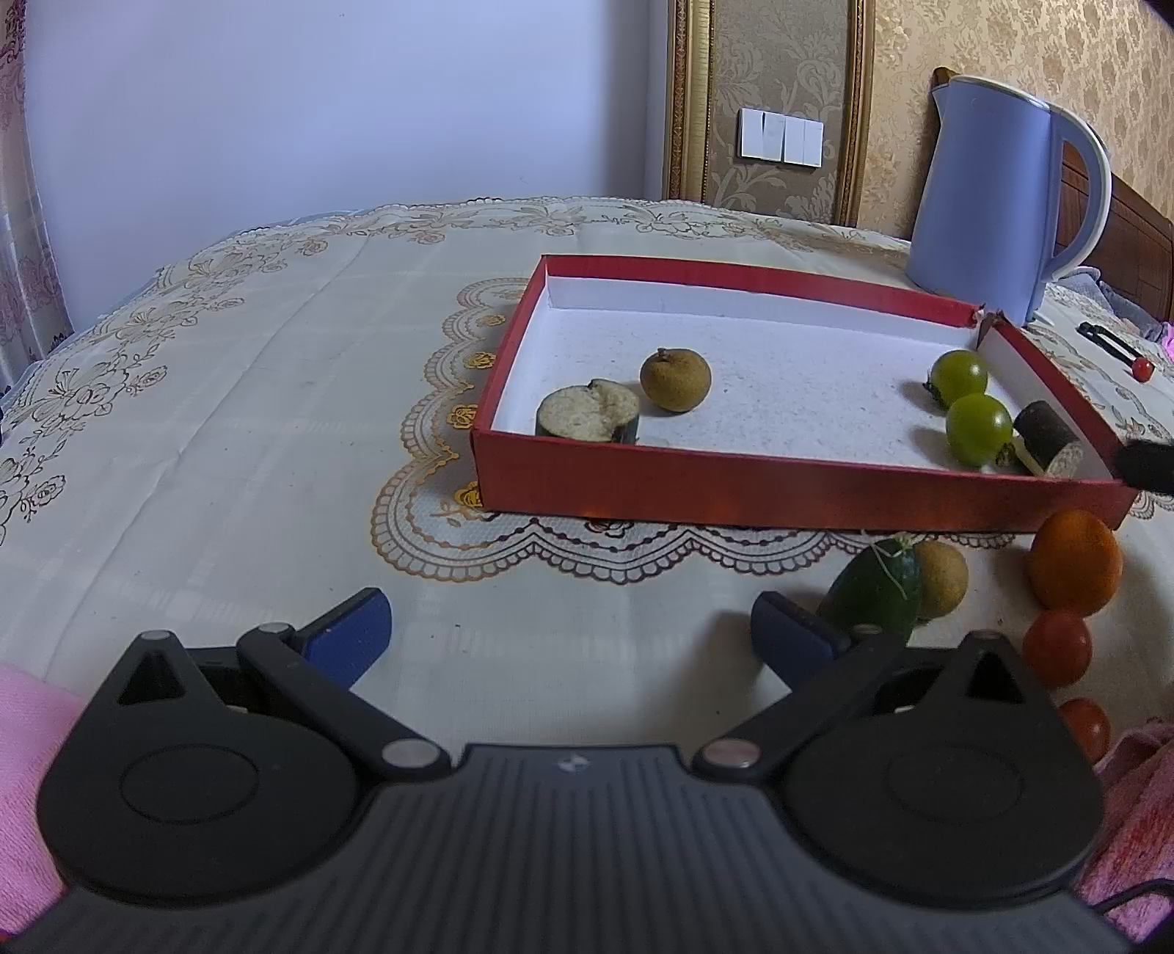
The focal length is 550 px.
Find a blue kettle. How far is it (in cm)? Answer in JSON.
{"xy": [984, 233], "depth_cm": 35.0}
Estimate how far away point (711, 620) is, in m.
0.150
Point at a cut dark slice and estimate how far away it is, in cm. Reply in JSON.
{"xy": [601, 412], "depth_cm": 17.3}
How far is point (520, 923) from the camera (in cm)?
3.6
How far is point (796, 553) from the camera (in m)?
0.170
